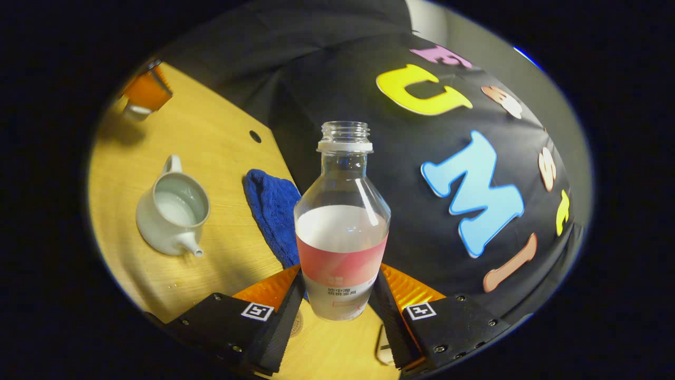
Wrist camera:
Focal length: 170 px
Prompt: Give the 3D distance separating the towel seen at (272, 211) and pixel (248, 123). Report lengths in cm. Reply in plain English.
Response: distance from the towel seen at (272, 211) to pixel (248, 123) is roughly 44.2 cm

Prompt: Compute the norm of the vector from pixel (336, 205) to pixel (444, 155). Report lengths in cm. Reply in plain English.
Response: The distance separating pixel (336, 205) and pixel (444, 155) is roughly 45.8 cm.

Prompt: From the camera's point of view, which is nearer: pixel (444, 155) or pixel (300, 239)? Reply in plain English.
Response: In the depth comparison of pixel (444, 155) and pixel (300, 239), the closer one is pixel (300, 239).

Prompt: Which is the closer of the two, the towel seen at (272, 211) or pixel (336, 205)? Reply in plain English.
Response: Of pixel (336, 205) and the towel seen at (272, 211), the one nearer the lens is pixel (336, 205).

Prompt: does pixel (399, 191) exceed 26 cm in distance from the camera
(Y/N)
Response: Y.

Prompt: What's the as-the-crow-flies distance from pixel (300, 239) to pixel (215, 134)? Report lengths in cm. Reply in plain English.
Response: The straight-line distance between pixel (300, 239) and pixel (215, 134) is 37.7 cm.

